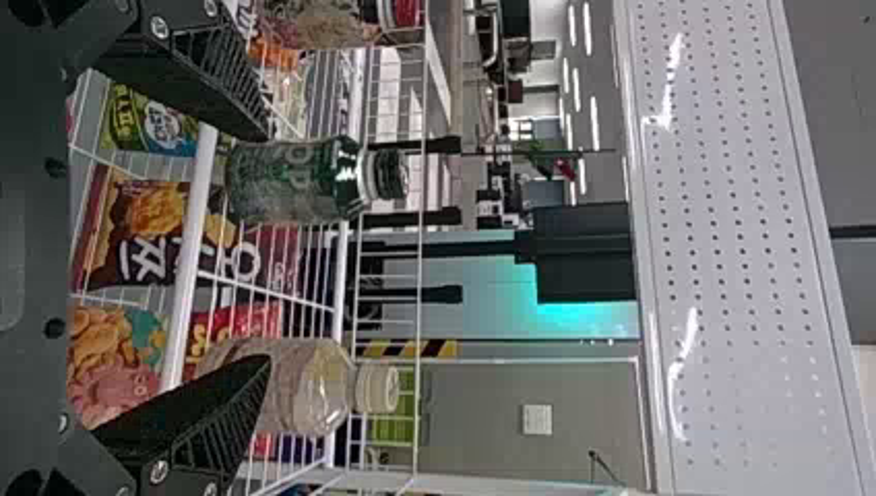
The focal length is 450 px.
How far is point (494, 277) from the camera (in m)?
2.194
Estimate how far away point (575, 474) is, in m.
1.907
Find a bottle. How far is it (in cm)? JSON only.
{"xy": [321, 387], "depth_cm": 28.3}
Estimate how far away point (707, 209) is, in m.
0.486
